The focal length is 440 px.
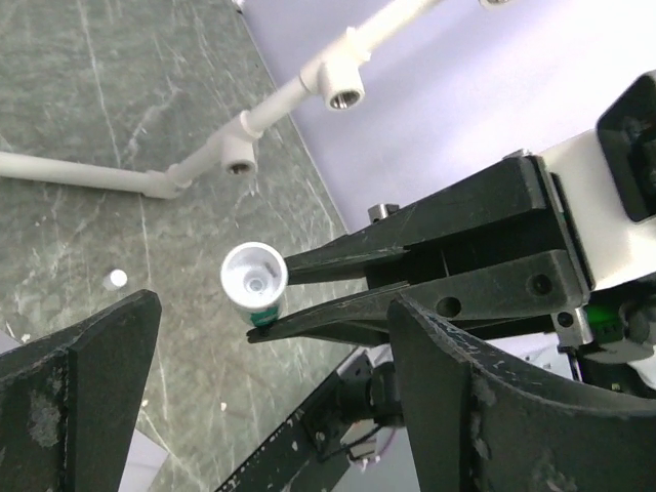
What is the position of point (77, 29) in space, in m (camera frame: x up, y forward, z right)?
(0.291, 0.564, -0.336)

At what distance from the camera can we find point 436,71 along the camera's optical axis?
0.768 m

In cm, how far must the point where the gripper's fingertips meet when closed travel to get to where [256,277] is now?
2.3

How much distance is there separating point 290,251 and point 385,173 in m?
0.262

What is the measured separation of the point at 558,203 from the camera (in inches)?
6.85

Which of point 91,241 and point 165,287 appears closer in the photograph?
point 91,241

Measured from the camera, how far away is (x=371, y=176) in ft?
2.910

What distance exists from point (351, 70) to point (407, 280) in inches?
10.69

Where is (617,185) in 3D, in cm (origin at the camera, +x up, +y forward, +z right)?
(2.2, 16.8, 10.4)

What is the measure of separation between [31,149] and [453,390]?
1.764ft

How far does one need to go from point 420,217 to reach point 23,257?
42.8cm

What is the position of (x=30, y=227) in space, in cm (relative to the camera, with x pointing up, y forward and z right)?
(2.0, 44.1, -31.5)

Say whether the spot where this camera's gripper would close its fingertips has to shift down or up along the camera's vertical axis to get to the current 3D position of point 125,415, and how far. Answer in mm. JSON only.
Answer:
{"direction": "down", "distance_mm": 28}

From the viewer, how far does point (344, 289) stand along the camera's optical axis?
813 mm

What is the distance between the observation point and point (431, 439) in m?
0.107

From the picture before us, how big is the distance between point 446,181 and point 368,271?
2.193 feet

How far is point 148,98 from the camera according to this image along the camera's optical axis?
24.30 inches

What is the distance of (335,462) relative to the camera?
2.167 feet

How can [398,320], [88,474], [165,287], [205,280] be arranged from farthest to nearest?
[205,280] > [165,287] > [398,320] > [88,474]

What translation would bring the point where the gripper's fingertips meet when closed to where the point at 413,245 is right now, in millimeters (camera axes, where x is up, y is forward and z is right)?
(19, 34, 53)

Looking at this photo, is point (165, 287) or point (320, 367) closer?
point (165, 287)

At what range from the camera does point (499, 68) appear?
0.722 meters

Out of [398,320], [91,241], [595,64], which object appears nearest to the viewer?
[398,320]

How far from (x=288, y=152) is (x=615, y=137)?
70.2 cm

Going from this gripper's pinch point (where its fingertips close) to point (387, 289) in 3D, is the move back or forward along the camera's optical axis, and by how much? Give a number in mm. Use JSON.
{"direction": "forward", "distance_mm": 34}

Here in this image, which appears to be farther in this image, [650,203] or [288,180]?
[288,180]

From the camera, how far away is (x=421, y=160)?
827 millimetres
